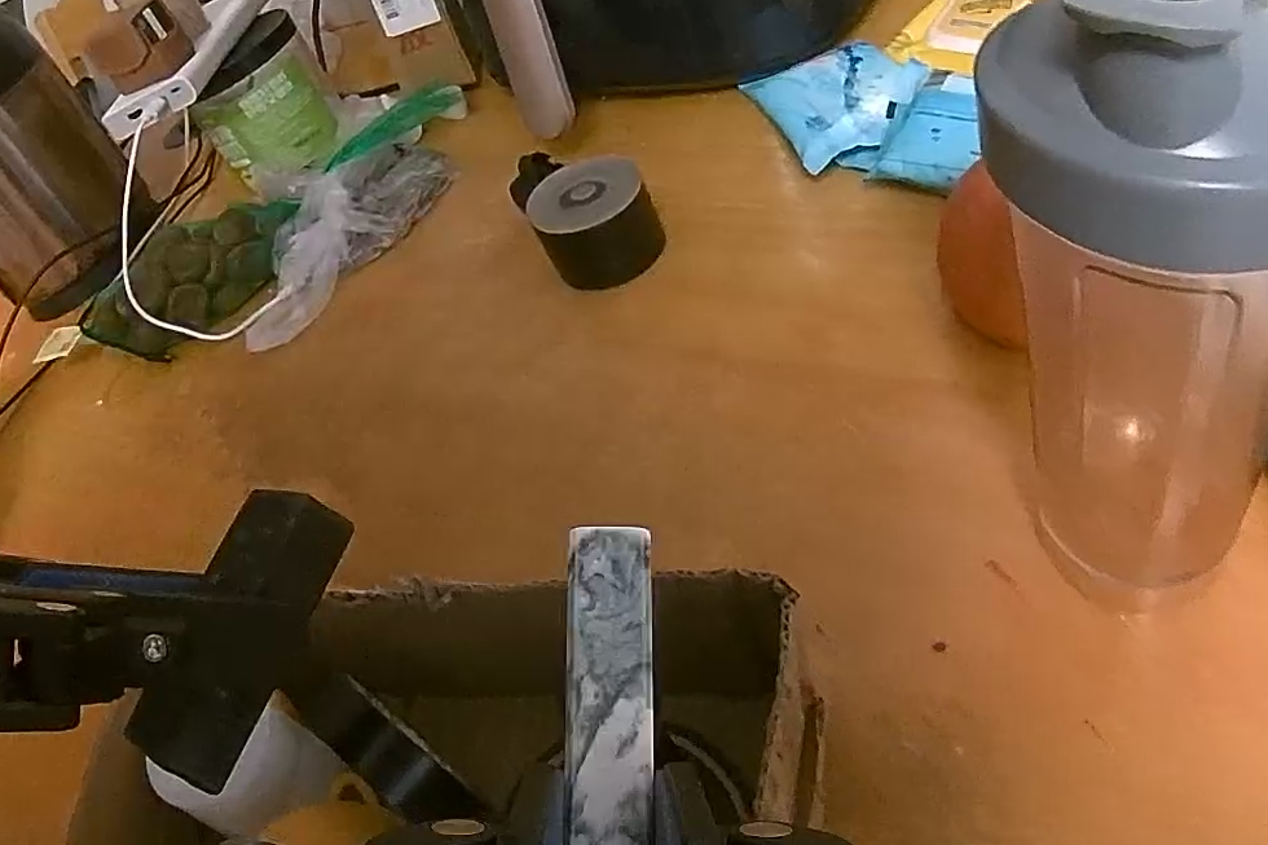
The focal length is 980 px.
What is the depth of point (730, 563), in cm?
34.3
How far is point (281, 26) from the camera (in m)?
0.561
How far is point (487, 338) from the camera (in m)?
0.462
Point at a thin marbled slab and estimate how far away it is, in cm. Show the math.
Pixel: (611, 771)
Endpoints: (566, 790), (654, 790)
Size in the image = 654 − 566 = 88 px
Actual size ≈ 1.2 cm
Distance = focal length × actual size / size in the image = 980 × 1.2 / 88 = 13.4 cm
